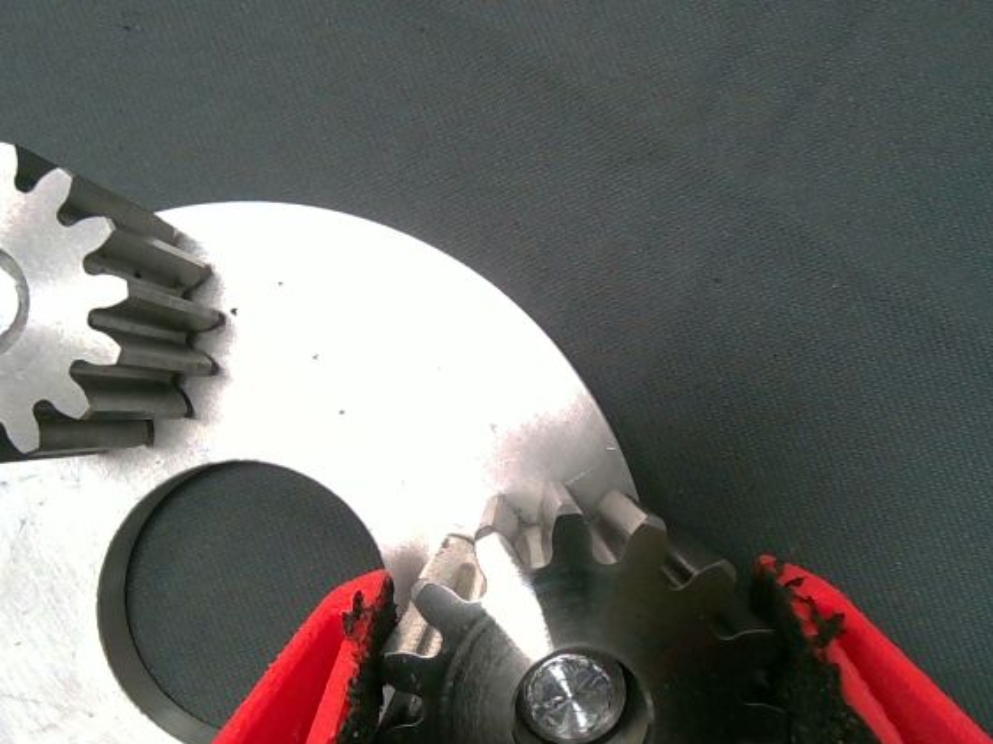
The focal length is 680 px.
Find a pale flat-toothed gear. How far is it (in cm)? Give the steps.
Position in the image: (71, 318)
Opposite edges: (82, 178), (82, 452)
Span in the image = 452 - 178 = 274 px
Actual span ≈ 3.8 cm
Depth = focal length × actual span / span in the image = 680 × 3.8 / 274 = 9.4 cm
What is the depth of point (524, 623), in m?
0.080
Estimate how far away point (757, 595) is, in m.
0.093
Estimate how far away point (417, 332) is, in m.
0.115
